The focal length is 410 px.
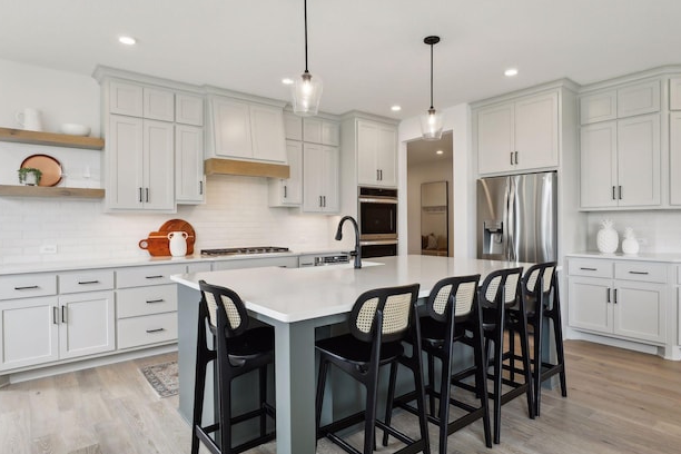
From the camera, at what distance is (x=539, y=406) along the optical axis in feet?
8.46

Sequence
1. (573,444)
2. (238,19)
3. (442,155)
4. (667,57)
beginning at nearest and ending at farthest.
(573,444) → (238,19) → (667,57) → (442,155)

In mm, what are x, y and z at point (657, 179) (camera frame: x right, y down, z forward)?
(3011, -450, 3932)

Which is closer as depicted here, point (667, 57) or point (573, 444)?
point (573, 444)

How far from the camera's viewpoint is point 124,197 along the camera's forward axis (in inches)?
152

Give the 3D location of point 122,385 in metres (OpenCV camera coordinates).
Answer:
(-1.64, 1.20, 3.12)

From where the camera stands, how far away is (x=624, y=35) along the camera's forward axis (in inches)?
125

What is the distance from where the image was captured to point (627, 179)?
4102 mm

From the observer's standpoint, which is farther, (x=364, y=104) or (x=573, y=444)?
(x=364, y=104)

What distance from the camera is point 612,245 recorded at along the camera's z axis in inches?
166

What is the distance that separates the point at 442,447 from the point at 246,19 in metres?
2.94

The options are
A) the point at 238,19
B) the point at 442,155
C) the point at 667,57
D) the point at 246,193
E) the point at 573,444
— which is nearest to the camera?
the point at 573,444

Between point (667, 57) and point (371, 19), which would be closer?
point (371, 19)

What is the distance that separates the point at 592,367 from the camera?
3.42m

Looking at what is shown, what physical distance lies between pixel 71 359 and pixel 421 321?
2.88 meters

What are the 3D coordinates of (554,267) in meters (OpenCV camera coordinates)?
(1.47, 0.28, 2.84)

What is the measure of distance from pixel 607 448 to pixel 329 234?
159 inches

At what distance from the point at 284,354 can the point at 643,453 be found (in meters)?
2.00

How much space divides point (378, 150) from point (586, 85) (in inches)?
96.9

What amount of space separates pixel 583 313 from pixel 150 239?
4425 millimetres

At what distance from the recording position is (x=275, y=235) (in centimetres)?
523

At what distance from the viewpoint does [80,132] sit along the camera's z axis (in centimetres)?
374

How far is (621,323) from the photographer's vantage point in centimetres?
387
